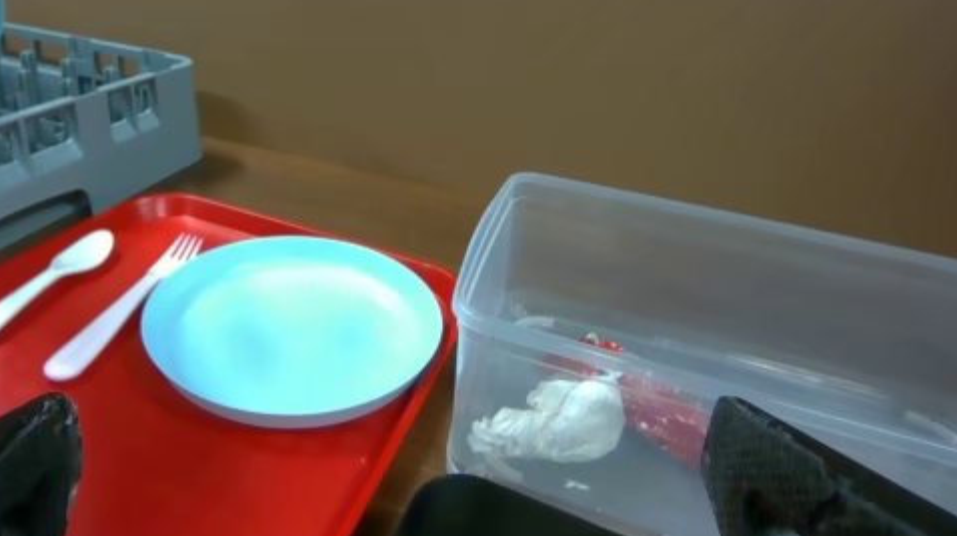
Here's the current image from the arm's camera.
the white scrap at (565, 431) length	6.9 centimeters
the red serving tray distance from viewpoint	30.8 centimeters
